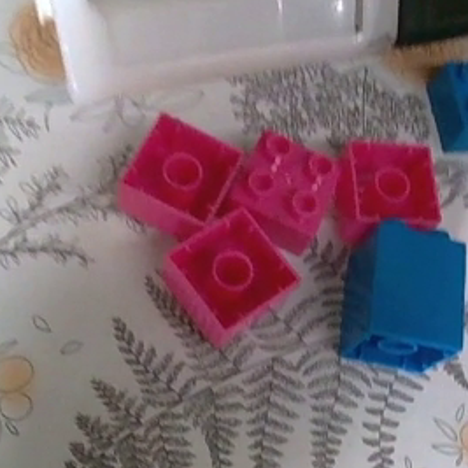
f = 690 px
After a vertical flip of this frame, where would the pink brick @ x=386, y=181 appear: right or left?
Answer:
right
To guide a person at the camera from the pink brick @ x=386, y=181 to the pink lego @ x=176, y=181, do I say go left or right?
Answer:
left
